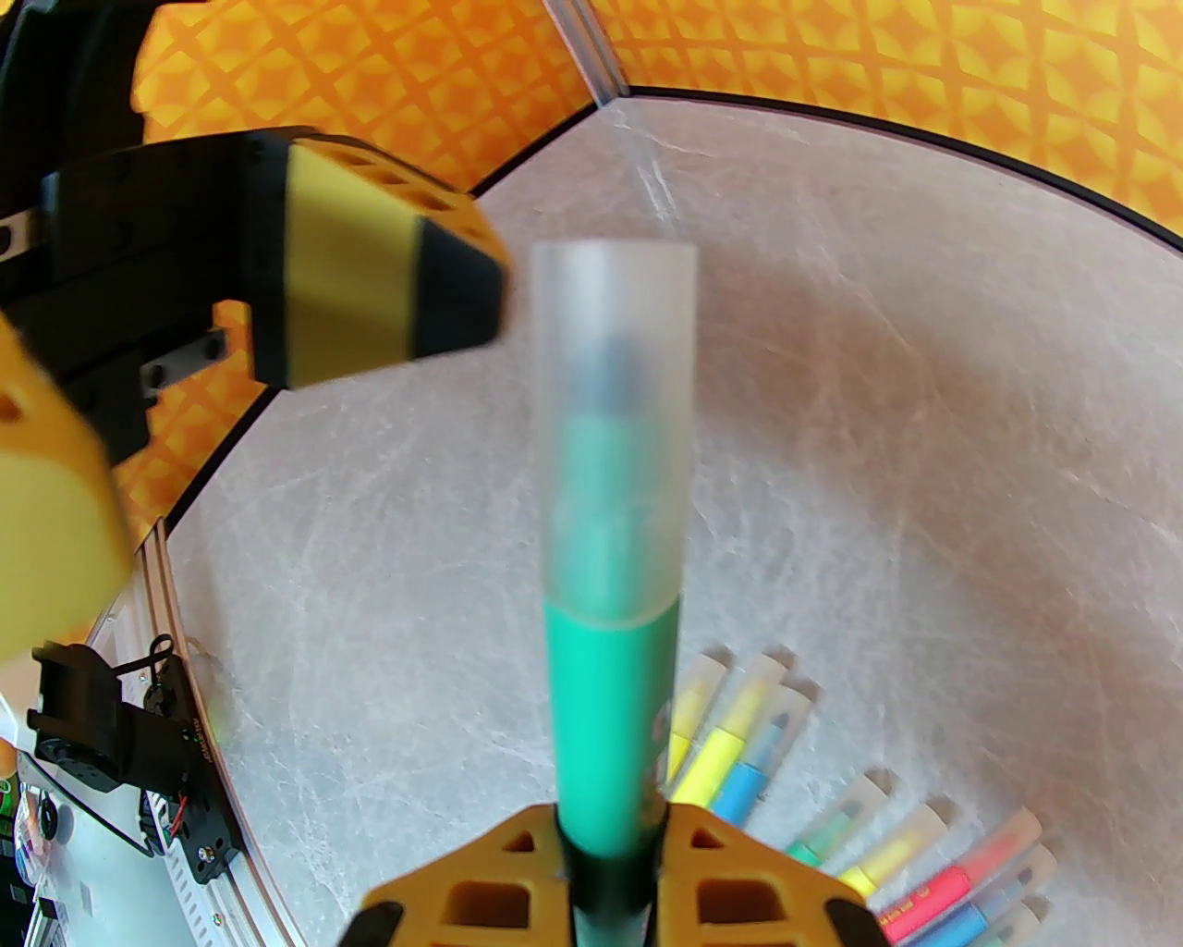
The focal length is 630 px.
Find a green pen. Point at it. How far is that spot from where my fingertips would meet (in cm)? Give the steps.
Where the fingertips would meet: at (613, 819), depth ≈ 9.0 cm
Green pen: at (614, 303), depth ≈ 4.9 cm
Ahead = object depth - fingertip depth = 4.9 - 9.0 = -4.1 cm
Right of the fingertips ≈ -0.1 cm
Down from the fingertips ≈ -6.6 cm
Total distance = sqrt(ahead^2 + right^2 + down^2) = sqrt((-4.1)^2 + (-0.1)^2 + (-6.6)^2) = 7.8 cm
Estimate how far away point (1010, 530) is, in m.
0.234
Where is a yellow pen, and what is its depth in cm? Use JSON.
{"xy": [721, 751], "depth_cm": 23.2}
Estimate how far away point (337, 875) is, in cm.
27.5
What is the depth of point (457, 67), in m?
0.525
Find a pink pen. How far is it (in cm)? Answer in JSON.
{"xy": [913, 912], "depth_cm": 17.0}
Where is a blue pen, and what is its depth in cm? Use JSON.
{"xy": [786, 708], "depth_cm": 23.3}
